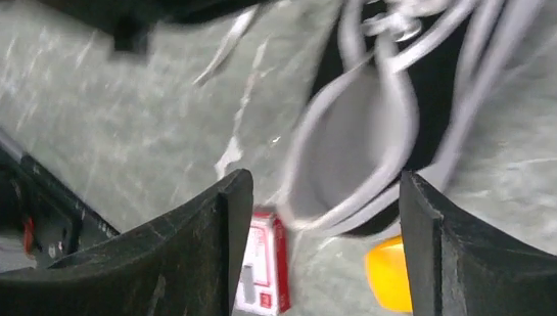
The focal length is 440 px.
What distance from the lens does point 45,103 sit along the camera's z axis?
47.7cm

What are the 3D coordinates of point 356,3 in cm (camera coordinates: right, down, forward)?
(3.6, -7.1, 19.8)

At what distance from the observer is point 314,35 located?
0.28 m

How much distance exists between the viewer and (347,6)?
0.20m

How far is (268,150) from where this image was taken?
319 millimetres

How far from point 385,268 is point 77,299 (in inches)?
8.64

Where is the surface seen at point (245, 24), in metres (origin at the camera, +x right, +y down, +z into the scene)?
(-0.023, -0.096, 0.317)

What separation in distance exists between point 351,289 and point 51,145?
34.5 centimetres

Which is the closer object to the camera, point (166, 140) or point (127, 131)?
point (166, 140)

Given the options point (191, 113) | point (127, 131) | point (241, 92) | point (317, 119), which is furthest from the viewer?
point (127, 131)

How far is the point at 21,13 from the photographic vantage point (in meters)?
0.48

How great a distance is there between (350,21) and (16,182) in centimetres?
43.2

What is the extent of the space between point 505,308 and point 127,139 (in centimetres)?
39.1

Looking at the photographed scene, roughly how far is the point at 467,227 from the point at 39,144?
49.3cm

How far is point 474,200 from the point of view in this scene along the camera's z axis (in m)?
0.24

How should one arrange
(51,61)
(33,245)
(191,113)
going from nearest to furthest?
1. (191,113)
2. (51,61)
3. (33,245)

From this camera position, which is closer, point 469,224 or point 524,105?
point 469,224

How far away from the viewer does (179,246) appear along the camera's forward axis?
0.294ft

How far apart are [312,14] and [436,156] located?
0.13 m

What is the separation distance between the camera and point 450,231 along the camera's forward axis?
8.7 cm

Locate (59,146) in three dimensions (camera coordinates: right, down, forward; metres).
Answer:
(-0.213, -0.012, 0.470)

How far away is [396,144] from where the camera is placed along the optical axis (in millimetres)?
187
